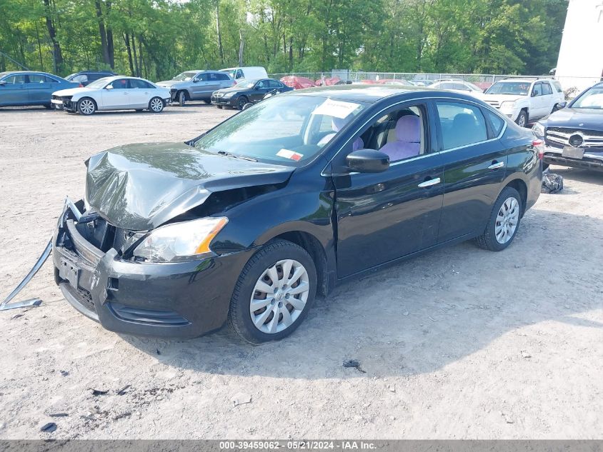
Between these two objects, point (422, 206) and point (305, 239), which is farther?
point (422, 206)

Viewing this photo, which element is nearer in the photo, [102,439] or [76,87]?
[102,439]

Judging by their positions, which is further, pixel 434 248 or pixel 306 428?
pixel 434 248

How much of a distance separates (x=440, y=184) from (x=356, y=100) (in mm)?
1072

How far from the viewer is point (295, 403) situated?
3.03 m

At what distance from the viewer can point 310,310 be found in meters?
4.16

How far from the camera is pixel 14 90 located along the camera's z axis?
785 inches

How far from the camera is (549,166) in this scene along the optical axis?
32.4ft

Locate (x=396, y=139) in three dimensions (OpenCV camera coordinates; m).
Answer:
(0.87, -0.79, 4.63)

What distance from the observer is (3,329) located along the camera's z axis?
3.71 m

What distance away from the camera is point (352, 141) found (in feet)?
13.1

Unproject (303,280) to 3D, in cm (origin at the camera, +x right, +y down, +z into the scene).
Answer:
(1, 40, 368)

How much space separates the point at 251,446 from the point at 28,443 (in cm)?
116

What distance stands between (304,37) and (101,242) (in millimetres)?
46923

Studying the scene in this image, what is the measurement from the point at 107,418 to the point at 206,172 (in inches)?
67.6

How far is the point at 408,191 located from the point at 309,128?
3.27 feet

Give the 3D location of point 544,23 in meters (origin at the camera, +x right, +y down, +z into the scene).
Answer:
(25.92, -21.69, 54.17)

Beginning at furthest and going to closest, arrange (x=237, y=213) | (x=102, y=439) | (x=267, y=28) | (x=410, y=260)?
(x=267, y=28), (x=410, y=260), (x=237, y=213), (x=102, y=439)

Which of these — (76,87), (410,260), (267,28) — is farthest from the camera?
(267,28)

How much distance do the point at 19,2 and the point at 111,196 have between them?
118 feet

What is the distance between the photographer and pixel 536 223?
265 inches

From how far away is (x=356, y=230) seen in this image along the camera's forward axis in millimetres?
3969

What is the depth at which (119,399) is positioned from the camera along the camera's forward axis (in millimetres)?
3007
